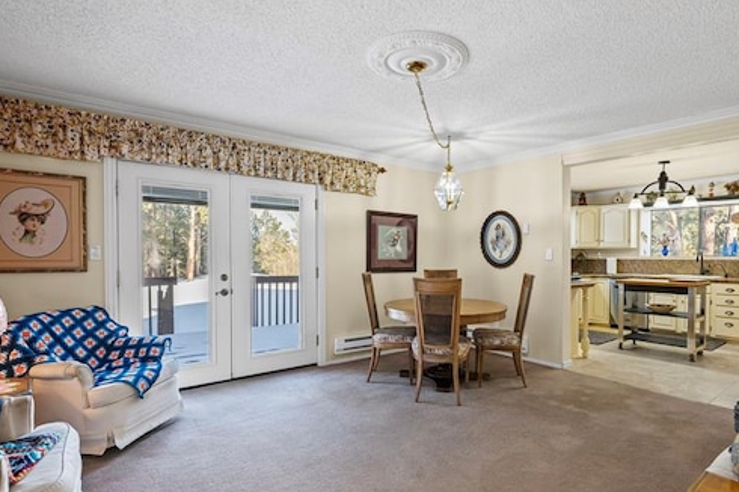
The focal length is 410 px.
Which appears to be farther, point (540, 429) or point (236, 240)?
point (236, 240)

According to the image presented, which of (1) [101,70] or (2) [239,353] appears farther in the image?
(2) [239,353]

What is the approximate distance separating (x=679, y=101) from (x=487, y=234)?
102 inches

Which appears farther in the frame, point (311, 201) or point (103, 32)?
point (311, 201)

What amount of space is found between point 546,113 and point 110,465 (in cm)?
406

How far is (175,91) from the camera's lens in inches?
130

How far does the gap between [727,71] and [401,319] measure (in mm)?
3012

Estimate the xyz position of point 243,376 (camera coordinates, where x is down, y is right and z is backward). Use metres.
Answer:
(1.30, -1.23, -4.26)

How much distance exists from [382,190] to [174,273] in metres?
2.52

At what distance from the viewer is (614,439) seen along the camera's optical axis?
263cm

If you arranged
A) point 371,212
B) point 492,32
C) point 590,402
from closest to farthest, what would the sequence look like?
point 492,32 → point 590,402 → point 371,212

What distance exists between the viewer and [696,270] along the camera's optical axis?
20.2ft

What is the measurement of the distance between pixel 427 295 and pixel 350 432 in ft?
3.93

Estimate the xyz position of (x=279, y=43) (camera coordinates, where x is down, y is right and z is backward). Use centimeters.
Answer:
(-118, -51, -247)

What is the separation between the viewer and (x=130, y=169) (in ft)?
12.2

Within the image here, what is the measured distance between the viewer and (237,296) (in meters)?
4.20

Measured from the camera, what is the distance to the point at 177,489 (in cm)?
230

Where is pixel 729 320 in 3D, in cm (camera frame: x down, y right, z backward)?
(105, 509, -539)

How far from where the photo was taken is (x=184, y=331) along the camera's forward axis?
3969 millimetres

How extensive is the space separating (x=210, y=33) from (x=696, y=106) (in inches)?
145

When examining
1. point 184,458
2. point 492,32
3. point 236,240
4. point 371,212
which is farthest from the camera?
point 371,212

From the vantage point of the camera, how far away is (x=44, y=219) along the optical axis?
3373 mm

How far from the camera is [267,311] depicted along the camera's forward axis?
4404 mm
